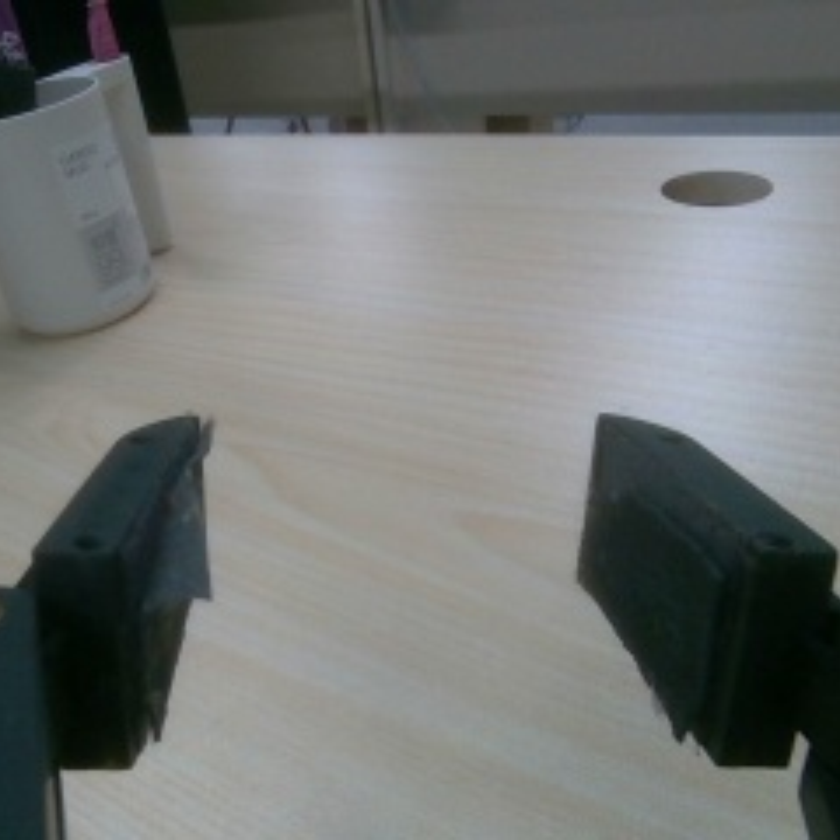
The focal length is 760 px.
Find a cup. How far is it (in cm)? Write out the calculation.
Pixel: (50, 201)
Opposite edges: (15, 118), (89, 329)
Apparent span = √((89 - 15)² + (329 - 118)²) = 224 px
Physical span ≈ 9.3 cm
Distance from the camera = focal length · physical span / apparent span = 760 · 9.3 / 224 = 31.6 cm
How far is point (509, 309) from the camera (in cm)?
30.7
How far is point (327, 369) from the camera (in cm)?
29.2
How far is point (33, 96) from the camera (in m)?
0.310
